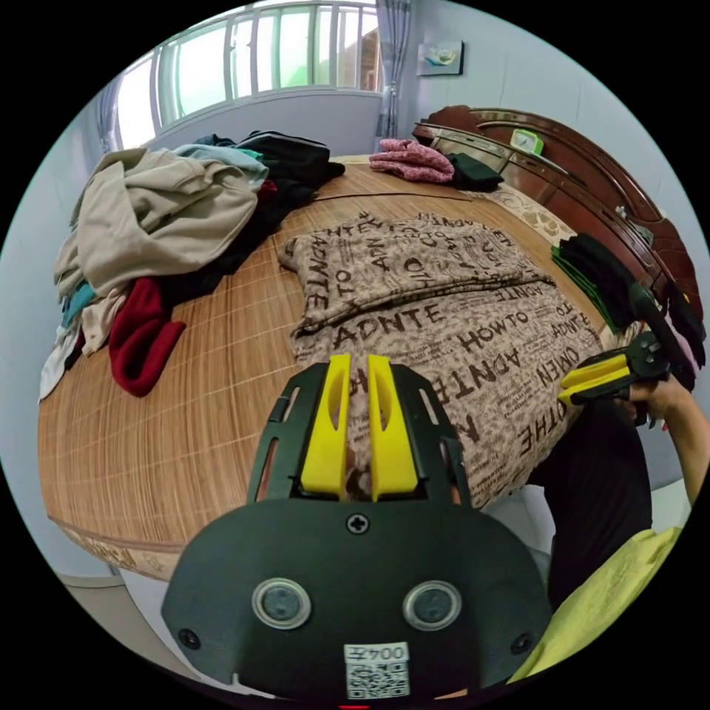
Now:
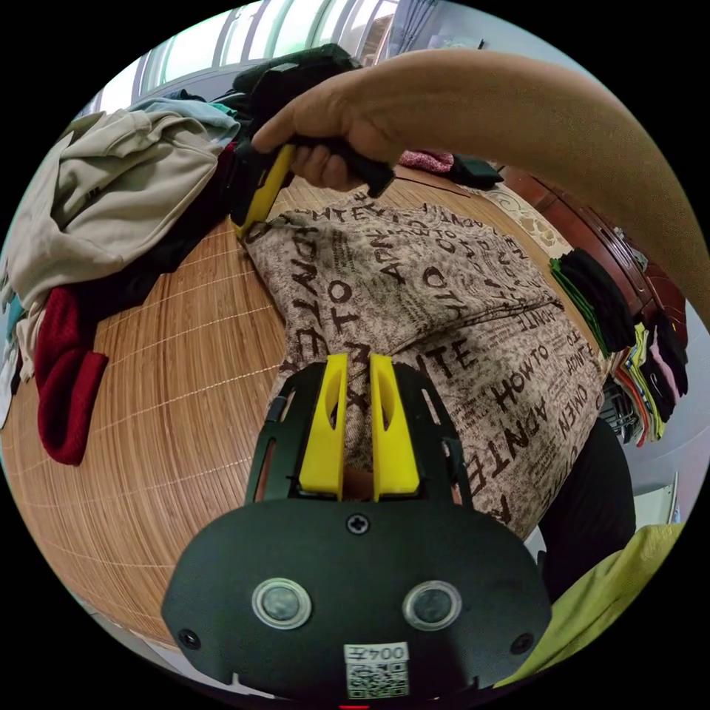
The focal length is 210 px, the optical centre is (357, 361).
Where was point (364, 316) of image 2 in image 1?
[358, 289]
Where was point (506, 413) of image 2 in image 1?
[472, 353]
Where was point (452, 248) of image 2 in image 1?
[433, 244]
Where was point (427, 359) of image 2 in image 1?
[402, 315]
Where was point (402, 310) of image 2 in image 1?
[384, 285]
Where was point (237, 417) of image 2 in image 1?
[276, 348]
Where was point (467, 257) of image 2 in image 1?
[448, 248]
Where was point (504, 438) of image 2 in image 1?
[469, 371]
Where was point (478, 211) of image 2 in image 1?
[477, 212]
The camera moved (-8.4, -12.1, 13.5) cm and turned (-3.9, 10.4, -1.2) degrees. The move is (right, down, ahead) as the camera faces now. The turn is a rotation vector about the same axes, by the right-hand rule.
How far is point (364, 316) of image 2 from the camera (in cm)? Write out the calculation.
In image 1: (358, 289)
Lens distortion: small
Without the rotation = (358, 289) rotated by (3.9, -10.4, 1.2) degrees = (321, 271)
Parallax in y = 271 - 316 = -45 px
Pixels from centre = 271 - 361 = -90 px
Depth = (focal length × move down - pixels from centre × move ahead) / parallax = (210 × (-12.1) - (-90) × 13.5) / (-45) = (-2541 - (-1215)) / (-45) = -1326 / (-45) = 29.5 cm
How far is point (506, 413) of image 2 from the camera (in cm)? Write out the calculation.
In image 1: (472, 353)
Lens distortion: too large to triangulate
Depth ≈ 28.0 cm
